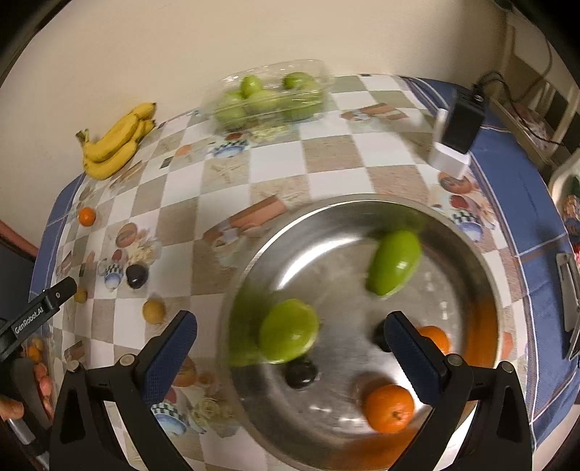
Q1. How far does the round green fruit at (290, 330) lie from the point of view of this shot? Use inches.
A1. I'd estimate 5.8 in.

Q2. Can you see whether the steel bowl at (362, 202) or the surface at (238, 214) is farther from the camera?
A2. That's the surface at (238, 214).

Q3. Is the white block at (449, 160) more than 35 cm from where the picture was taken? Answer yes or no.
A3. no

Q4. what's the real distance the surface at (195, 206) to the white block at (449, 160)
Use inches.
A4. I get 12.0 in.

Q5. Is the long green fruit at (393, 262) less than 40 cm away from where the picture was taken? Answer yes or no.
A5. yes

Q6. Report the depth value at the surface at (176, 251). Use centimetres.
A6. Somewhere near 22.9 cm.

